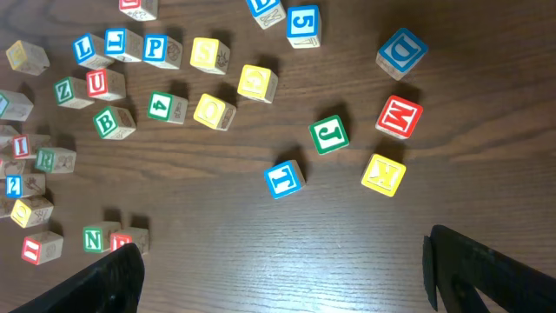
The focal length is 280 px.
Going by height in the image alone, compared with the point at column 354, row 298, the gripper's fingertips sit higher.
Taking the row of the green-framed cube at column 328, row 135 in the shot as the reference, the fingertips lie below it.
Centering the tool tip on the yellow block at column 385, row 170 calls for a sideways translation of 9.7 centimeters right.
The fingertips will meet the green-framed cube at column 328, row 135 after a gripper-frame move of 4.9 centimeters right, 2.1 centimeters down and 17.7 centimeters forward.
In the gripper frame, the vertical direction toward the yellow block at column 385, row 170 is down.
